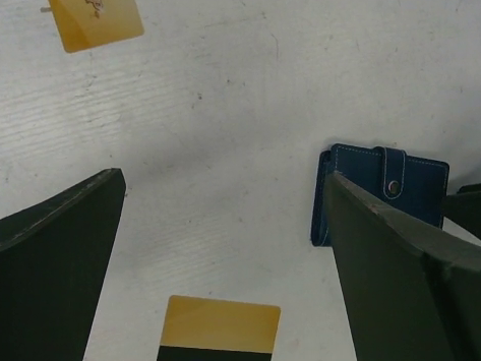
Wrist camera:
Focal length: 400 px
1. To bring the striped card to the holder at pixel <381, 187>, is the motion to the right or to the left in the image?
Right
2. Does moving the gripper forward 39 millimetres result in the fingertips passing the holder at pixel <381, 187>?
No
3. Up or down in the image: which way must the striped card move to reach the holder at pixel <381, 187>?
Up
